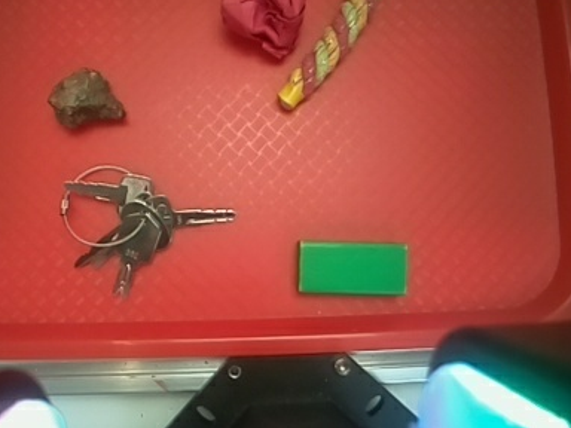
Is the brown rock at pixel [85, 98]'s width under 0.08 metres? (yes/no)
yes
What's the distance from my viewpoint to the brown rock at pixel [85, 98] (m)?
0.265 metres
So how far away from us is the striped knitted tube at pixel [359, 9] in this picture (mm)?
282 millimetres
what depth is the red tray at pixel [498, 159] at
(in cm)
29.0 centimetres
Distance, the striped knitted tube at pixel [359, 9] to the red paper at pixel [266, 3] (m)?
0.058 metres
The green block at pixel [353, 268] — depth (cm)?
27.7 centimetres
